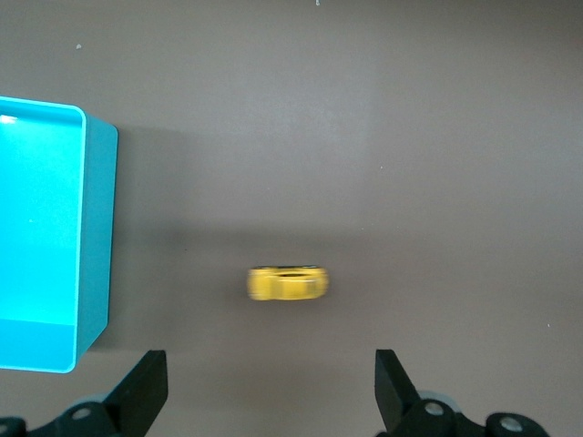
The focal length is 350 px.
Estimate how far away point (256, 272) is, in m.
0.50
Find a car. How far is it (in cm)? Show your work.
Pixel: (289, 283)
Opposite edges: (247, 284), (329, 282)
Apparent size = √((329 - 247)² + (284 - 282)²) = 82 px
Real size ≈ 12.0 cm
Distance = focal length · real size / apparent size = 350 · 12.0 / 82 = 51.2 cm
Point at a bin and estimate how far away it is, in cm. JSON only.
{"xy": [98, 237], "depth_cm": 45.4}
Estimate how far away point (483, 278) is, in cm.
53.3
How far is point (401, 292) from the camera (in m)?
0.53
